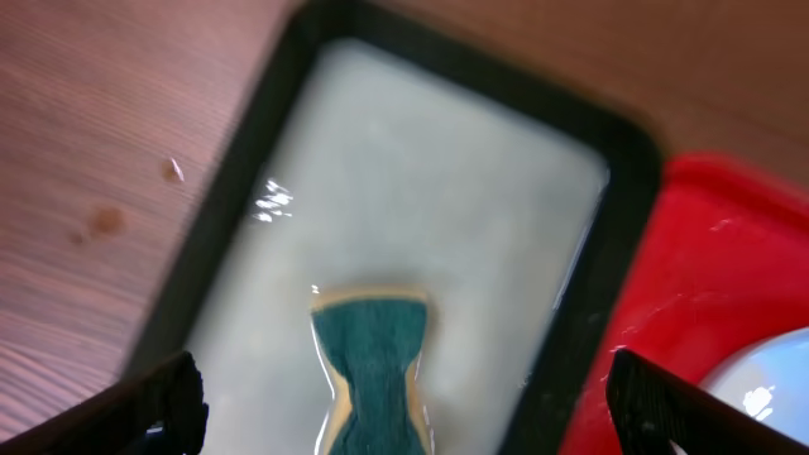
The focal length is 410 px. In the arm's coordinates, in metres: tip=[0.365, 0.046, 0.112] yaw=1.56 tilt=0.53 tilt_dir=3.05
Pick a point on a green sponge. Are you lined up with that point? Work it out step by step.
Green sponge: pixel (369, 321)
Where the gripper would land: (393, 318)
Error right in the image ~ -0.011 m
Error up in the image ~ -0.001 m
Image right, in the arm's axes = (cos(yaw), sin(yaw)) = (cos(1.56), sin(1.56)) = (0.011, 1.000)
Image up, in the arm's axes = (-sin(yaw), cos(yaw)) = (-1.000, 0.011)
Move = error right * image right + error up * image up = -0.011 * (0.011, 1.000) + (-0.001) * (-1.000, 0.011) = (0.001, -0.011) m
New position = tip + move = (0.365, 0.046) + (0.001, -0.011) = (0.366, 0.035) m
Distance to move = sqrt(0.001**2 + (-0.011)**2) = 0.011 m
Lined up (within 0.02 m)? 0.011 < 0.02, so yes
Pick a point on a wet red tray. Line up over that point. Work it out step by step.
Wet red tray: pixel (714, 296)
Where the gripper would land: (393, 318)
Error right in the image ~ 0.178 m
Error up in the image ~ 0.007 m
Image right, in the arm's axes = (cos(yaw), sin(yaw)) = (cos(1.56), sin(1.56)) = (0.011, 1.000)
Image up, in the arm's axes = (-sin(yaw), cos(yaw)) = (-1.000, 0.011)
Move = error right * image right + error up * image up = 0.178 * (0.011, 1.000) + 0.007 * (-1.000, 0.011) = (-0.005, 0.178) m
New position = tip + move = (0.365, 0.046) + (-0.005, 0.178) = (0.360, 0.224) m
Distance to move = sqrt((-0.005)**2 + 0.178**2) = 0.178 m
Lined up before the move (within 0.02 m)? 0.178 >= 0.02, so no
